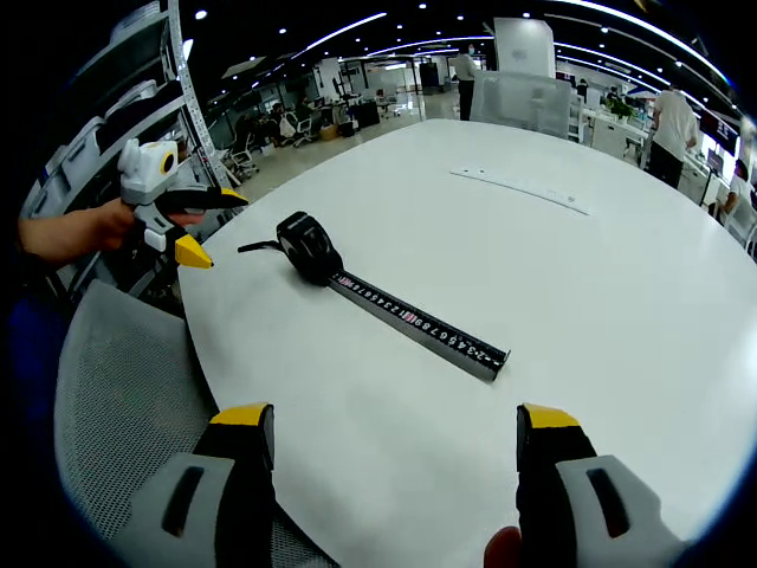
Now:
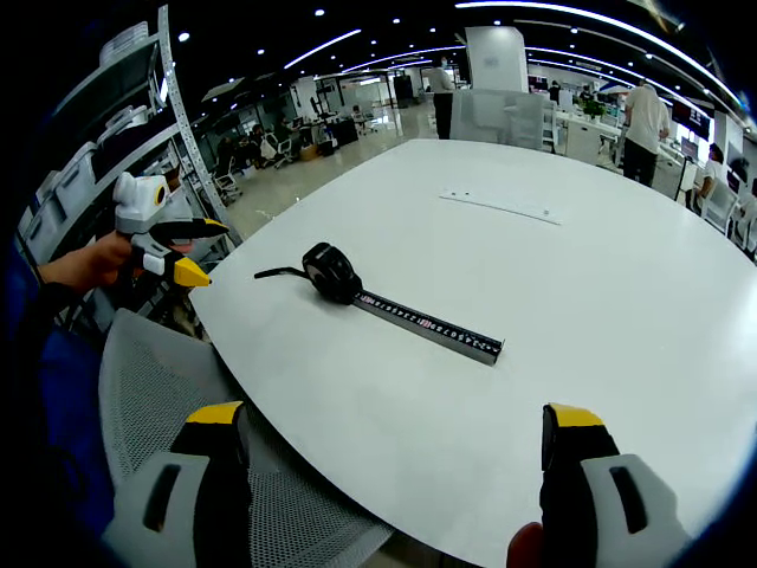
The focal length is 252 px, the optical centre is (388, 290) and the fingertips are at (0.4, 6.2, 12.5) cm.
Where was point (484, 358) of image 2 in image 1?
[480, 371]
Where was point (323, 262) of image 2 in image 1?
[295, 233]
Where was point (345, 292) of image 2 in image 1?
[320, 271]
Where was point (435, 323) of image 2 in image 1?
[422, 318]
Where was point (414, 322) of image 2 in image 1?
[396, 315]
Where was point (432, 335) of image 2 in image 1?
[416, 334]
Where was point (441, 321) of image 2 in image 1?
[430, 316]
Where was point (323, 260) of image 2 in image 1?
[295, 231]
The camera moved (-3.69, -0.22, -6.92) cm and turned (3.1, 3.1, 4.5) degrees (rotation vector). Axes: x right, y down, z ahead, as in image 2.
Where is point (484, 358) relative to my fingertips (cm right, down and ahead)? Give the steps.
In image 1: (480, 371)
Lens distortion: small
With the camera's turn undone = (480, 371) rotated by (-3.1, -3.1, -4.5) degrees = (473, 378)
Shift in y = 378 - 358 = 20 px
Pixels from centre = 378 - 290 = 88 px
Depth = (focal length × move down - pixels from centre × move ahead) / shift = (252 × (-0.22) - 88 × (-6.92)) / 20 = (-55.44 - (-608.96)) / 20 = 553.52 / 20 = 27.7 cm
Right of the camera ≈ 11.4 cm
Down from the camera ≈ 8.0 cm
From the fingertips = (right, down, depth) - fingertips = (11.4, 8.0, 27.7) - (0.4, 6.2, 12.5) = (11.0, 1.8, 15.2) cm
Would closing now pinch that exact spot? no
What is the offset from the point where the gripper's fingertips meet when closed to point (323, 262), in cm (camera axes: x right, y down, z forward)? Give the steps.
In image 1: (295, 233)
Lens distortion: too large to triangulate
Estimated depth ≈ 35.1 cm
Right of the camera ≈ -9.3 cm
Down from the camera ≈ -4.1 cm
From the fingertips = (right, down, depth) - fingertips = (-9.3, -4.1, 35.1) - (0.4, 6.2, 12.5) = (-9.7, -10.3, 22.6) cm
Would closing now pinch that exact spot? no
